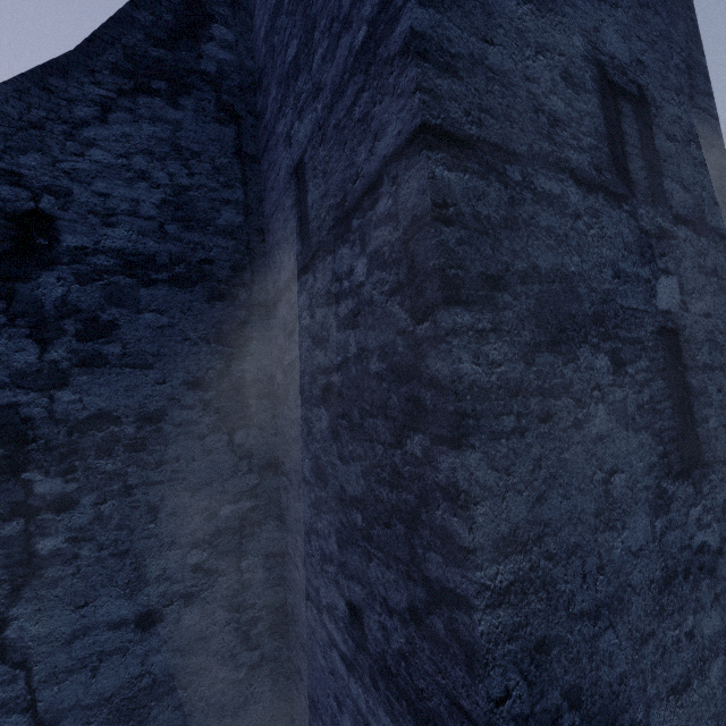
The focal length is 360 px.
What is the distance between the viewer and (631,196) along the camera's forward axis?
86.2 inches

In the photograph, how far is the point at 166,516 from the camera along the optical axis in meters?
2.99

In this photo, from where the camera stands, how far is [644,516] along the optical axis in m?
1.79

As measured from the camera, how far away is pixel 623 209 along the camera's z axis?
83.6 inches

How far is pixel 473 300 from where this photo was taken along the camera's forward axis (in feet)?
4.74

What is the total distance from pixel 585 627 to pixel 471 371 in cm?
117

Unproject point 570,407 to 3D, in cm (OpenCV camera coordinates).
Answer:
(93, 20, 163)

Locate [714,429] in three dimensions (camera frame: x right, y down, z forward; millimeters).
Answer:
(2201, 416, 2275)

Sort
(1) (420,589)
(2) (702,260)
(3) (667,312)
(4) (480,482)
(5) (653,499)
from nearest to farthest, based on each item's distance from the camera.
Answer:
(4) (480,482), (1) (420,589), (5) (653,499), (3) (667,312), (2) (702,260)

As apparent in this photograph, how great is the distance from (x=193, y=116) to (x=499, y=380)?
3.94 m

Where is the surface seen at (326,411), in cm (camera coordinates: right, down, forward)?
(-24, 32, 239)

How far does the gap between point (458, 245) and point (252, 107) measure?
3666mm

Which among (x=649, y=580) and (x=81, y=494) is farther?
(x=81, y=494)

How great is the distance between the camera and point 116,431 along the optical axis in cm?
292

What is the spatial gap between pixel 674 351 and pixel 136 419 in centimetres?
386

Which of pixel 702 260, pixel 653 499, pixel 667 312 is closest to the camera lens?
pixel 653 499

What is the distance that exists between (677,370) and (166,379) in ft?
12.2

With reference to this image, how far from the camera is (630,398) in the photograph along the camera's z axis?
73.8 inches

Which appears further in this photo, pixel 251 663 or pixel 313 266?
pixel 251 663

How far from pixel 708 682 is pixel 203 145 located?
531 centimetres

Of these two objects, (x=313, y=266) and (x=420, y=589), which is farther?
(x=313, y=266)

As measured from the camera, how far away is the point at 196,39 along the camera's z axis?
3.69m

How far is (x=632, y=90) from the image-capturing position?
2.41 meters
